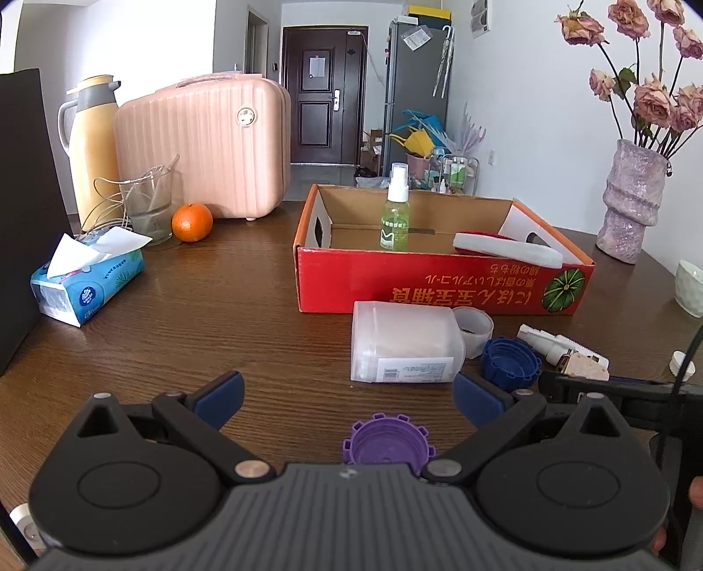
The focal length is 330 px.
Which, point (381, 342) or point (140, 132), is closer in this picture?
point (381, 342)

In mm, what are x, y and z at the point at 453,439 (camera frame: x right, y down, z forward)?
(72, 101, 204)

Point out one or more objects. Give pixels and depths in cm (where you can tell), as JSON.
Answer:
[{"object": "green spray bottle", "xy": [396, 211], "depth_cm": 34.9}, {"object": "purple cap", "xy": [387, 444], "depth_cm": 18.7}, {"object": "pink case", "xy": [207, 145], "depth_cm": 43.6}, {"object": "glass", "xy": [147, 207]}, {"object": "yellow thermos", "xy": [95, 145], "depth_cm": 42.3}, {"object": "tissue pack", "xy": [88, 281], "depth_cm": 27.5}]

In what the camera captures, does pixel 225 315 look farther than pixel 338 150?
No

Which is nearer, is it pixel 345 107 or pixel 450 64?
pixel 450 64

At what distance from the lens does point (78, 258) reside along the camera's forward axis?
0.828 feet

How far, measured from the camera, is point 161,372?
9.41 inches

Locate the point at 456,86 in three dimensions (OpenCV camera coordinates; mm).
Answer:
(892, -1724, 2247)

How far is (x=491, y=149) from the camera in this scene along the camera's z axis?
167.6 centimetres

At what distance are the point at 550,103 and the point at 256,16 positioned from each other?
3.29 meters

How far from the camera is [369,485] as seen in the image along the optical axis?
5.4cm

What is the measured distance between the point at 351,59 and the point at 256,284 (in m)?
4.62

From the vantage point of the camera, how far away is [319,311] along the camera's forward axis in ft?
1.04

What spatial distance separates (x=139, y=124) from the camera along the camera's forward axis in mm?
401

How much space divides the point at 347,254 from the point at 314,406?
0.13m

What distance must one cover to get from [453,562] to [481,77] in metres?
2.39

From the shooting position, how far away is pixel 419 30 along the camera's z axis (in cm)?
216.5

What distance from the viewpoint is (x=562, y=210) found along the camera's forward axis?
1038 millimetres
